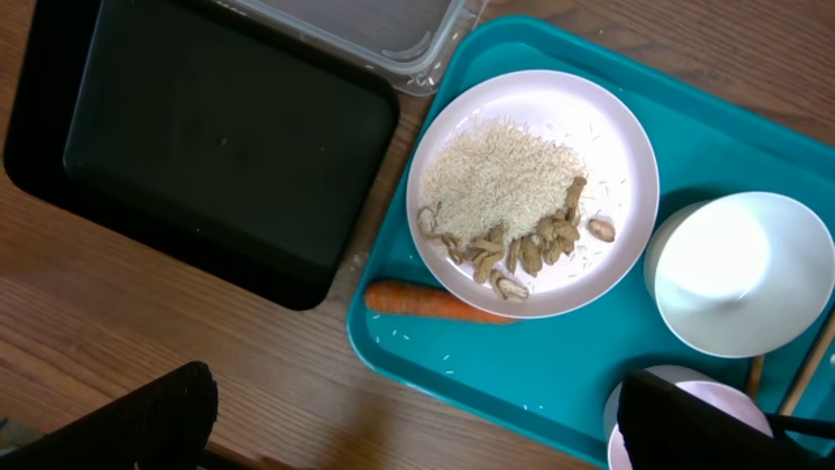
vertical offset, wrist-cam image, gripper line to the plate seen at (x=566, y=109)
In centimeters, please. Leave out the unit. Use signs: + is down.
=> -2.0
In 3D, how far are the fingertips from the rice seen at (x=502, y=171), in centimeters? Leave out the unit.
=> 25.3
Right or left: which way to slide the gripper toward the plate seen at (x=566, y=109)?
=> right
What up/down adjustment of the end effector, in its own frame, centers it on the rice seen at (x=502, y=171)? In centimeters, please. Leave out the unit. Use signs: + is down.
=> 2.6
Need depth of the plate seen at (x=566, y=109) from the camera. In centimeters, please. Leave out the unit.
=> 31.2
